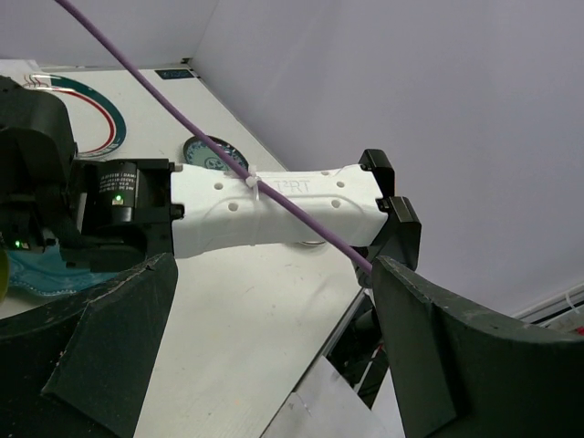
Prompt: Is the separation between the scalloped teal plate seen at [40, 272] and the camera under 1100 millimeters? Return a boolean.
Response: true

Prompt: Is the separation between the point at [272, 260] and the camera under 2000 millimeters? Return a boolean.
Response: true

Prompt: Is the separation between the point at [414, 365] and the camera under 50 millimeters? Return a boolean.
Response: false

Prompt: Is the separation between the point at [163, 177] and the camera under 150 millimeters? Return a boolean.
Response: false

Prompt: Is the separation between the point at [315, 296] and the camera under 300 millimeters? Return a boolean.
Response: false

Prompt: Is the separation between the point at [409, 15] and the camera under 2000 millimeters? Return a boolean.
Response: true

